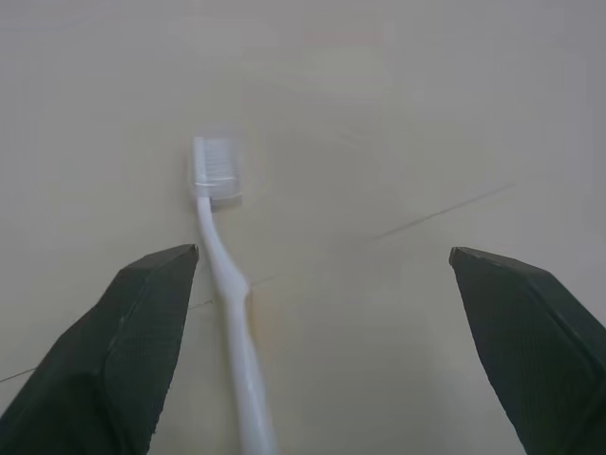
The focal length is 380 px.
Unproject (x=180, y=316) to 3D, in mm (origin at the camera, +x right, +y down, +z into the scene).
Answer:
(-28, 20, 85)

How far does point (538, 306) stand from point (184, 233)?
0.356 ft

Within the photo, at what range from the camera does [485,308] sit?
0.272 ft

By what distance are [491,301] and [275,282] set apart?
0.221ft

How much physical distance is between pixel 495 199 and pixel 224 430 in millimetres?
131

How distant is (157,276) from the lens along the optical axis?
73 mm

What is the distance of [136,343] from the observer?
0.064 meters

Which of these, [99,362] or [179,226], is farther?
[179,226]

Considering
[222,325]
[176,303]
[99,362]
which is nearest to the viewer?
[99,362]

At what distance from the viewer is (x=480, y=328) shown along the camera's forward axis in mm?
85

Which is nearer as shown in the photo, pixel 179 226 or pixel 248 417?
pixel 248 417

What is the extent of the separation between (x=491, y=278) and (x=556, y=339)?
0.020 m

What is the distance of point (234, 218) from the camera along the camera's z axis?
139 mm

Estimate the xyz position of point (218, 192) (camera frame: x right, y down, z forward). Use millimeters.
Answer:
(-31, -13, 138)

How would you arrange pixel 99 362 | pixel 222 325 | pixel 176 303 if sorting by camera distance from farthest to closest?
pixel 222 325, pixel 176 303, pixel 99 362

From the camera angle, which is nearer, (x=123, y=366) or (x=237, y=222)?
(x=123, y=366)

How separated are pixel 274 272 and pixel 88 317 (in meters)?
0.071

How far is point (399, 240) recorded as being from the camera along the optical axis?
5.53 inches

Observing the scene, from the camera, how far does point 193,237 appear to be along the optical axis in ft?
0.434

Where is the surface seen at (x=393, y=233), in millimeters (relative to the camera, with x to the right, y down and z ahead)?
(34, 2, 142)

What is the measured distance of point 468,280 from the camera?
0.299 ft

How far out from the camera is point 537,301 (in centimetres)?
6.6

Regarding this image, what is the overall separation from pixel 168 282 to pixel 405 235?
92 mm
